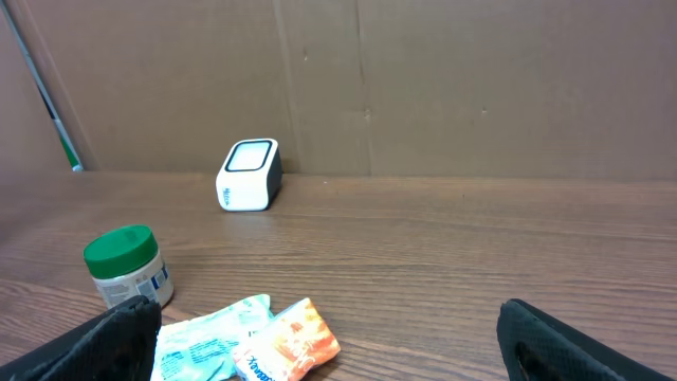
The gripper's remaining advance to be level with the orange packet at [294, 344] is 0.126 m.
The forward distance from the fingertips along the approach axis to the jar at [123, 259] is 0.205 m.
I need to move sideways to line up with the orange packet at [294, 344], and the move is 0.034 m to the left.
